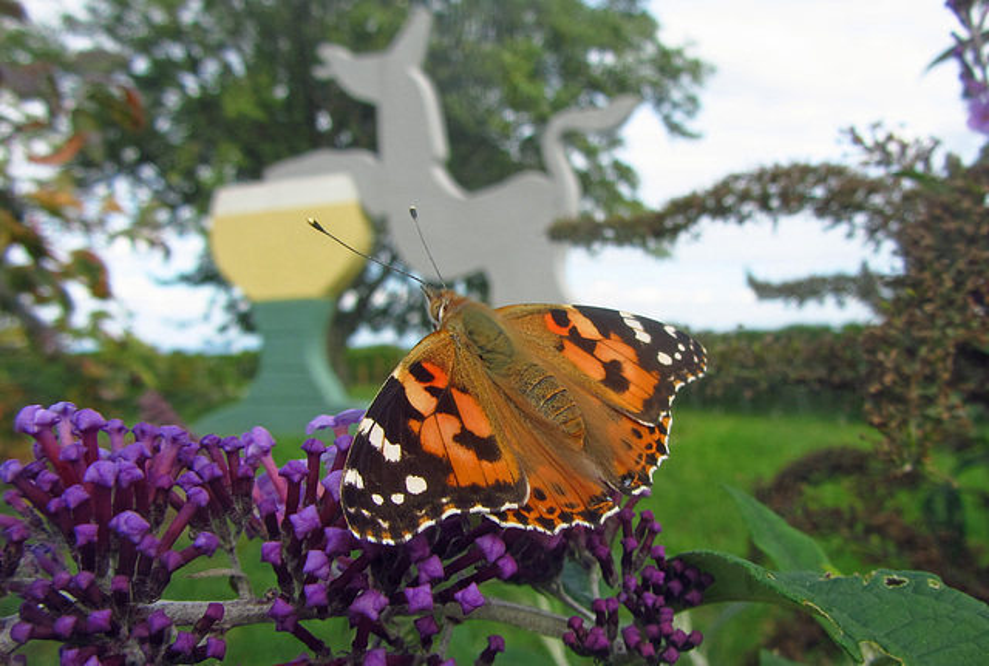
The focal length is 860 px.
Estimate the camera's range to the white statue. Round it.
3.4 metres
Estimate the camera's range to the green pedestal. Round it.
3.8 metres
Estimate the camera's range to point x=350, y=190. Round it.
3.6 metres
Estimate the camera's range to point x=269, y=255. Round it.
3.8 metres
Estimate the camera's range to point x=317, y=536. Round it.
0.6 metres
